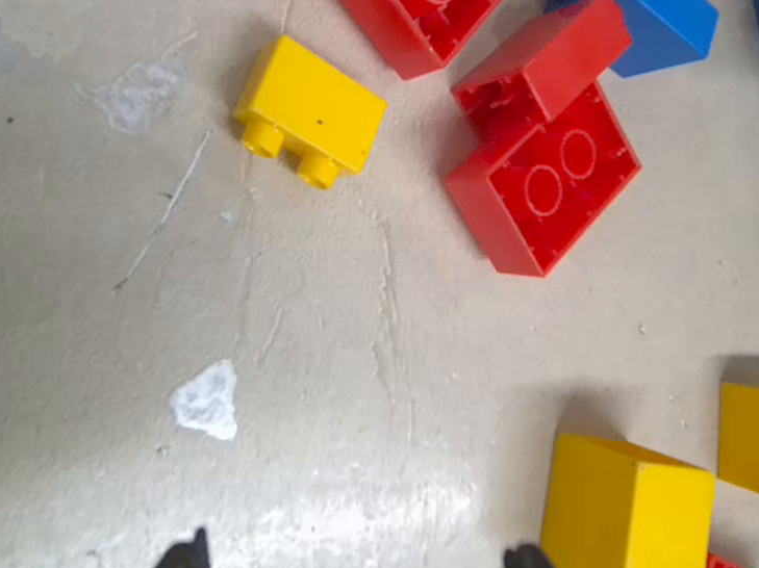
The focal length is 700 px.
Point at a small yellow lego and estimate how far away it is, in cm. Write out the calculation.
Position in the image: (307, 110)
Edge pixels: (248, 81), (370, 151)
Span in pixels = √((370 − 248)² + (151 − 81)²) = 141 px
True span ≈ 3.3 cm
Distance = focal length × true span ÷ span in pixels = 700 × 3.3 ÷ 141 = 16.4 cm
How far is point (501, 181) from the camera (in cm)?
19.1
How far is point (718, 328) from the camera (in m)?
0.250
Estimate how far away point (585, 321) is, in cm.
22.2
